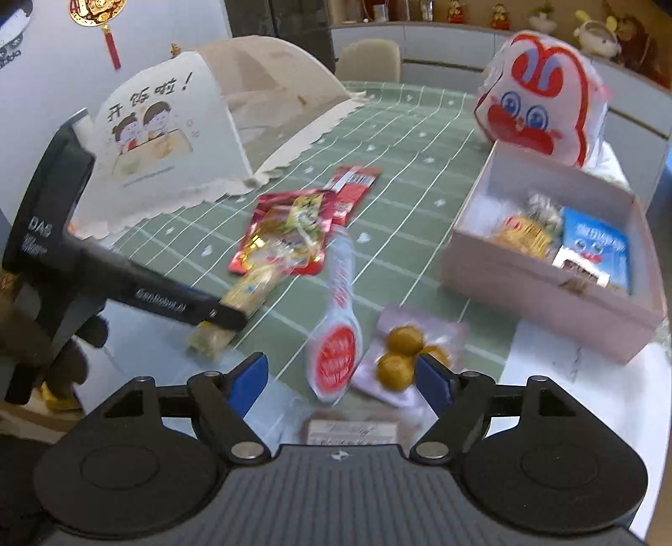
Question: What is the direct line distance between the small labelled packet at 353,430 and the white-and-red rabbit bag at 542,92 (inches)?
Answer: 17.9 inches

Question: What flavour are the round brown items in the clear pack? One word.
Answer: Unknown

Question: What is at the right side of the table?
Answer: An open pink box

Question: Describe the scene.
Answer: A table with a green and white checked cover holds packaged snacks and an open box with more packets inside. A cartoon-printed bag sits behind the box, and figurines line a counter in the background. Black gripper parts are in the foreground, and another black gripper at the left is at a clear packet.

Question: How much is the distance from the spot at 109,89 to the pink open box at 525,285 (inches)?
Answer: 82.2 inches

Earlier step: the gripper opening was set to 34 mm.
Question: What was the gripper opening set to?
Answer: 34 mm

